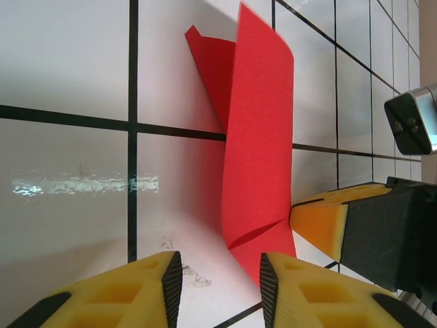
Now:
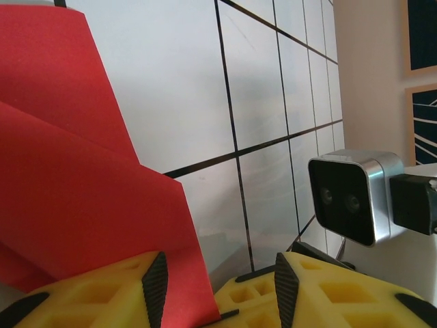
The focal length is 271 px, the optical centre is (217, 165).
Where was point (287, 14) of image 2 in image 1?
[379, 61]
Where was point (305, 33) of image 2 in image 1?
[392, 78]
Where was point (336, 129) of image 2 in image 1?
[414, 167]
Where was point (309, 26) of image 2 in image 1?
[396, 73]
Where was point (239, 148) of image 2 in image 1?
[339, 148]
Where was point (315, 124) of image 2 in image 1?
[395, 154]
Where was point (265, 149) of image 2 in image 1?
[355, 157]
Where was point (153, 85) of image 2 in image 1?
[301, 91]
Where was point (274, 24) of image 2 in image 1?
[370, 67]
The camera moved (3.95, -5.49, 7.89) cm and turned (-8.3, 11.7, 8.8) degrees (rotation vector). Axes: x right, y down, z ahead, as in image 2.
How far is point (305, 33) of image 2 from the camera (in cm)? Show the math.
Match in image 1: (392, 78)
Lens distortion: small
With the camera's turn undone = (392, 78) rotated by (8.3, -11.7, -8.8) degrees = (313, 22)
Disparity in y = 22 - 33 = -11 px
Pixels from centre = 22 - 165 = -143 px
Depth = (focal length * move down - pixels from centre * move ahead) / disparity = (271 * (-5.49) - (-143) * 7.89) / (-11) = (-1487.79 - (-1128.27)) / (-11) = -359.52 / (-11) = 32.7 cm
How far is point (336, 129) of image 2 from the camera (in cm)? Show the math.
Match in image 1: (414, 167)
Lens distortion: small
With the camera's turn undone = (414, 167) rotated by (8.3, -11.7, -8.8) degrees = (337, 106)
Disparity in y = 106 - 129 = -23 px
Pixels from centre = 106 - 165 = -59 px
Depth = (focal length * move down - pixels from centre * move ahead) / disparity = (271 * (-5.49) - (-59) * 7.89) / (-23) = (-1487.79 - (-465.51)) / (-23) = -1022.28 / (-23) = 44.4 cm
